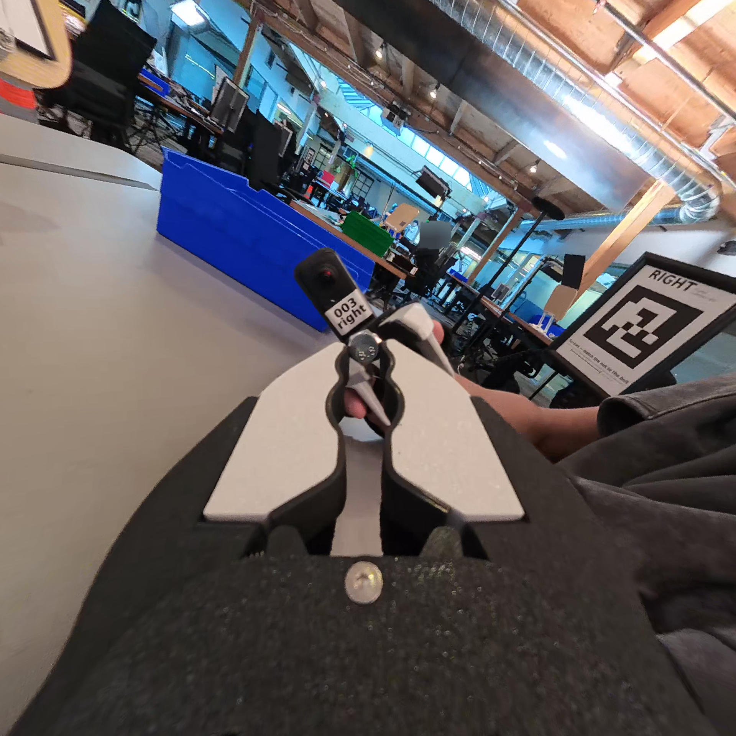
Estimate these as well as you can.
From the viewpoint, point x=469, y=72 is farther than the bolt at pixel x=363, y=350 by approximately 126 in.
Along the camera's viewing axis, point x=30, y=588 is 4 in out.
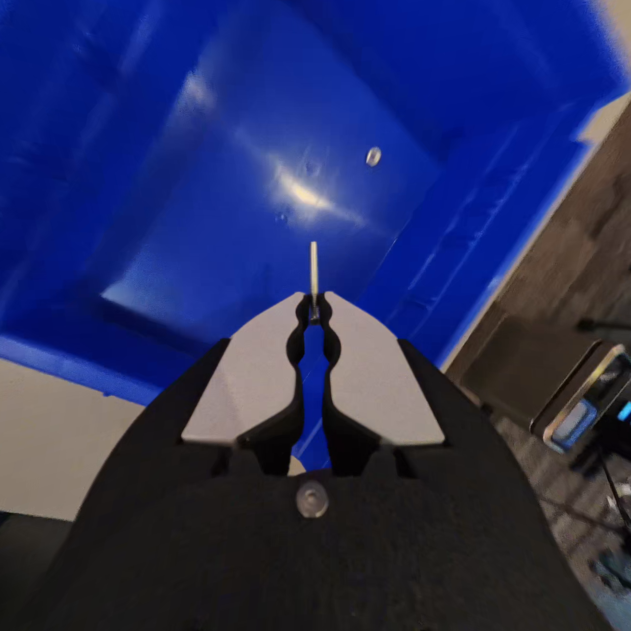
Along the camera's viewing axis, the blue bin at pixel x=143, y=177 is 7 in out.
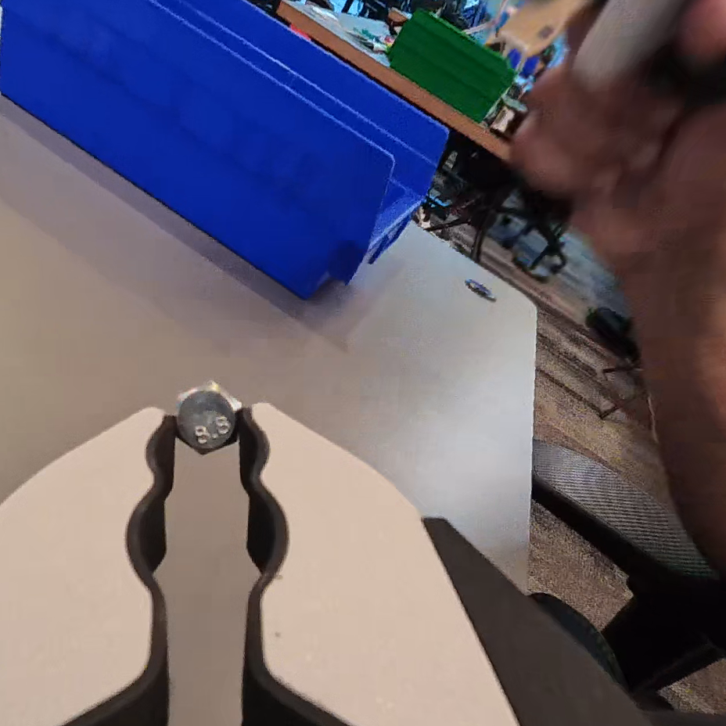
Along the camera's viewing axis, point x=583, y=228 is 13 in out.
